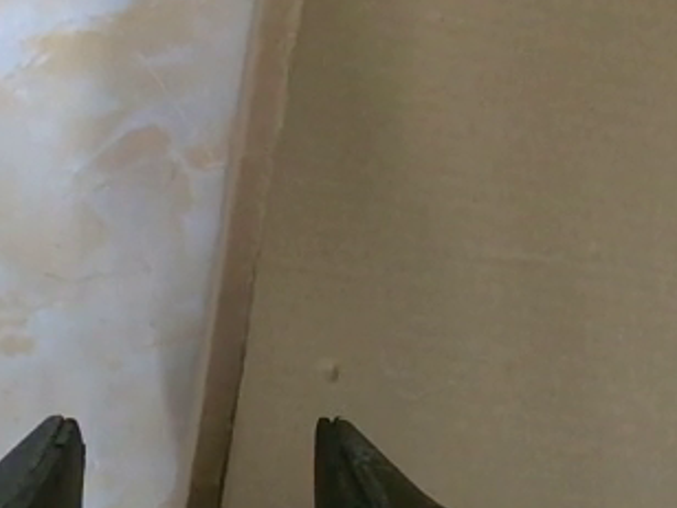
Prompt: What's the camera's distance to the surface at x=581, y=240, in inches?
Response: 7.7 inches.

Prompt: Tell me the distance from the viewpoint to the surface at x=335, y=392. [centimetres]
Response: 18.8 centimetres.

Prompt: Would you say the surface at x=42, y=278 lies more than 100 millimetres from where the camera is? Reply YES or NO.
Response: YES.

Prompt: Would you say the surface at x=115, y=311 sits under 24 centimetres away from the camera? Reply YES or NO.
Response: YES.

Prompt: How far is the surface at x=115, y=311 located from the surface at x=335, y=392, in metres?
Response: 0.046 metres.

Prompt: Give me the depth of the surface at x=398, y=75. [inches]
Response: 7.5 inches.

